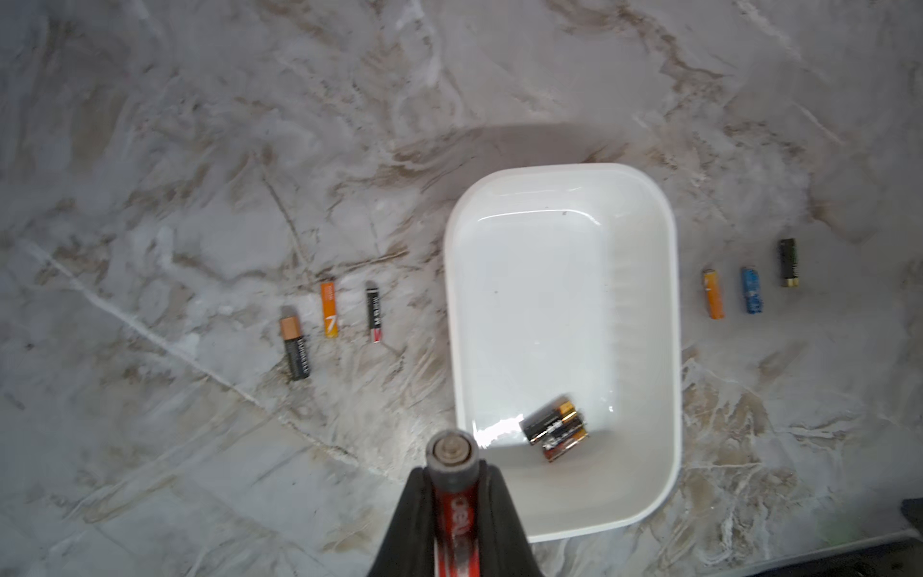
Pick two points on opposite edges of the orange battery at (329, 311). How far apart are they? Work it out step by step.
True size ≈ 4.4 cm
Endpoints: (327, 281), (331, 337)
Size in pixels = sqrt((331 - 327)^2 + (337 - 281)^2) = 56 px
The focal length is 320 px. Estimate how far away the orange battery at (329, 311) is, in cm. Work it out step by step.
Depth = focal length * true size / size in pixels = 320 * 4.4 / 56 = 25.1 cm
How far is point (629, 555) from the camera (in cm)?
31.6
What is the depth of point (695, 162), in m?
0.30
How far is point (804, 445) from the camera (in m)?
0.33
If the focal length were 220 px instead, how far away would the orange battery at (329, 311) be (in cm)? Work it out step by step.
Depth = focal length * true size / size in pixels = 220 * 4.4 / 56 = 17.3 cm
